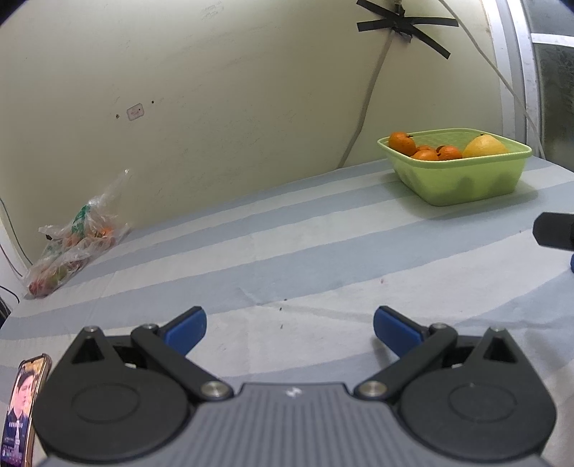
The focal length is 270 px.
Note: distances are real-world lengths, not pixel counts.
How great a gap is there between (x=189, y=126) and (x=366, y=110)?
31.6 cm

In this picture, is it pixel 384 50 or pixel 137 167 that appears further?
pixel 137 167

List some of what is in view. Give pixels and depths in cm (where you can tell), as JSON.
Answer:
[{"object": "clear plastic bag", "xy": [72, 244]}, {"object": "light green plastic basket", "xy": [463, 180], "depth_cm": 22.6}, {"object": "phone", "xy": [22, 406]}, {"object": "blue-and-white striped sheet", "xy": [287, 252], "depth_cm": 25.9}]

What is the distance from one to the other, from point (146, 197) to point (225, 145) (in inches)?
7.37

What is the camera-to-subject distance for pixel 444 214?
0.24 meters

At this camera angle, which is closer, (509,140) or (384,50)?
(509,140)

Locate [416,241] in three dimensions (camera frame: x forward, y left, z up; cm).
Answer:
(21.8, -10.8, 0.5)

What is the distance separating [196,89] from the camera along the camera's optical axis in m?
0.38

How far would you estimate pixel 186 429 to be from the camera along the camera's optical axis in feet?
0.15

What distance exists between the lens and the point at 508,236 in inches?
7.20

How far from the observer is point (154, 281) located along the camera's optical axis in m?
0.28

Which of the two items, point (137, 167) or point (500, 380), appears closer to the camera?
point (500, 380)

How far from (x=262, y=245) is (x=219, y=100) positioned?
0.943 ft

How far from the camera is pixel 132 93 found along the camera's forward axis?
0.36m

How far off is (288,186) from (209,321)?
1.010 ft

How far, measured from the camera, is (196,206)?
0.48m

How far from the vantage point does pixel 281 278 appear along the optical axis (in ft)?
0.74

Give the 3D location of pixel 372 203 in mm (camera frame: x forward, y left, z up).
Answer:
(303, -93, 51)
